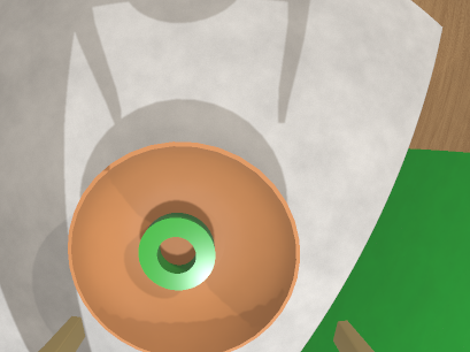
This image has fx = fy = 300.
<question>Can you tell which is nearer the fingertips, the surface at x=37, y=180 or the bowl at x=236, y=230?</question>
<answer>The bowl</answer>
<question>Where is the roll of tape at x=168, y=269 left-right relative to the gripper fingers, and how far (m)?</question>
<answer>Left: 0.036 metres</answer>
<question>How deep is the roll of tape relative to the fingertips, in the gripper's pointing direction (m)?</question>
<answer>0.131 metres</answer>
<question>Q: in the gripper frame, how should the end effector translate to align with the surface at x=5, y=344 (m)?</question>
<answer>Left: 0.261 metres, then down: 0.155 metres</answer>
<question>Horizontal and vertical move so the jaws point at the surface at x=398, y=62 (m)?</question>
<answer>Right: 0.186 metres, then up: 0.167 metres</answer>
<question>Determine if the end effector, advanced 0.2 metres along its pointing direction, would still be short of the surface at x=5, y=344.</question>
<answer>No</answer>
